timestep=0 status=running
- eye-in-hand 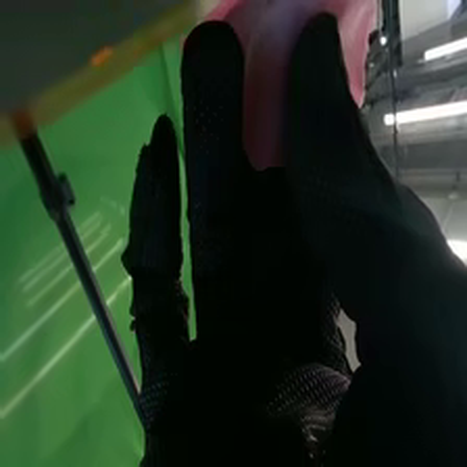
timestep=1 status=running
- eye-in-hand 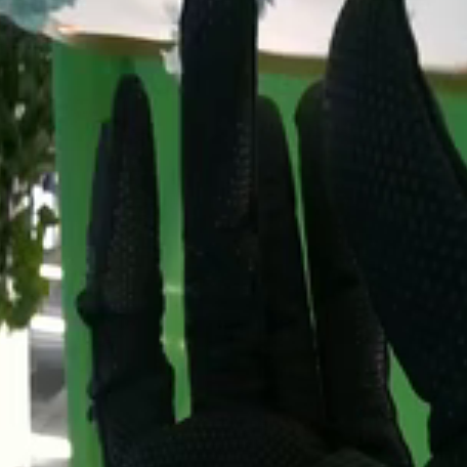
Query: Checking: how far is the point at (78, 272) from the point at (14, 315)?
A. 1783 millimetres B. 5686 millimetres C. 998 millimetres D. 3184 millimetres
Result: A
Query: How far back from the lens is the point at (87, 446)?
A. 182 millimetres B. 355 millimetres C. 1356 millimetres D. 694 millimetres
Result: C
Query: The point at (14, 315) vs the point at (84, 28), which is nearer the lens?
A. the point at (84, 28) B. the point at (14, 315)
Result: A
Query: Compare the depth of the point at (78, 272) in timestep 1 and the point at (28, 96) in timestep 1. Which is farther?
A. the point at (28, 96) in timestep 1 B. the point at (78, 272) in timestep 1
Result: A
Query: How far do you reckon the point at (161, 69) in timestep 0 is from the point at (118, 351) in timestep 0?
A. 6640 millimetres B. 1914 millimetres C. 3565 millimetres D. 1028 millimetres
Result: D
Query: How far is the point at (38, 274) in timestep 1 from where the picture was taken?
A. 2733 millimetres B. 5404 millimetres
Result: A
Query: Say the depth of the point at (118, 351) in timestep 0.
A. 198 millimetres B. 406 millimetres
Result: B
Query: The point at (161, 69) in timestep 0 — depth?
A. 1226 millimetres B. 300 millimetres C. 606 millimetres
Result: A
